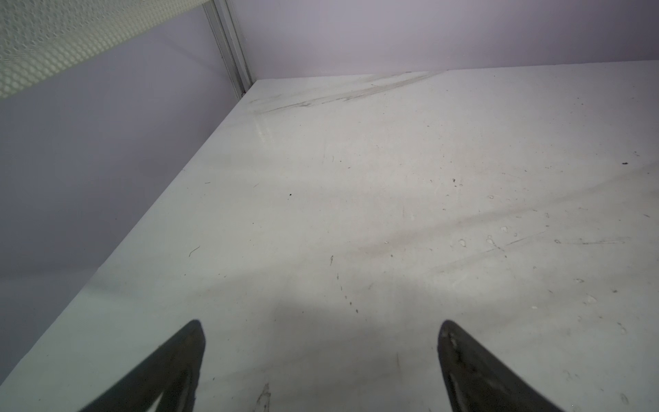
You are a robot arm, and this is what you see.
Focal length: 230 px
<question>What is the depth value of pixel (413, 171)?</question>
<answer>Roughly 8.8 inches.</answer>
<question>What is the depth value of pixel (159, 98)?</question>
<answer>Roughly 11.9 inches.</answer>
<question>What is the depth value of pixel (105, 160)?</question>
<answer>Roughly 9.7 inches.</answer>
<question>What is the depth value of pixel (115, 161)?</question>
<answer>Roughly 10.0 inches.</answer>
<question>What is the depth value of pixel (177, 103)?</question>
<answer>Roughly 12.9 inches.</answer>
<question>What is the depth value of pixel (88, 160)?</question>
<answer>Roughly 9.1 inches.</answer>
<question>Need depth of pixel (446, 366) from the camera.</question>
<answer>It's 3.5 inches away.</answer>
